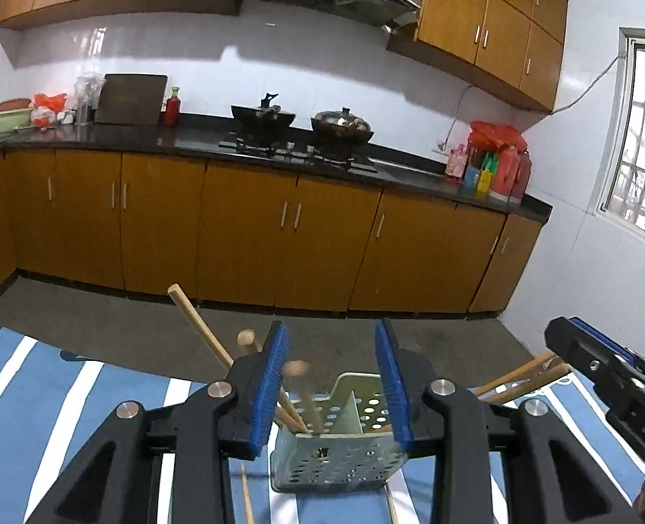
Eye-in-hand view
how far away is pixel <338, 134> from the camera in this shot
Round it. Write numbers in words.
five feet

Is pixel <251, 95> more distant from the camera than 2 feet?
yes

Of pixel <146, 201> and pixel <302, 468>, which sits deeper in the scene?
pixel <146, 201>

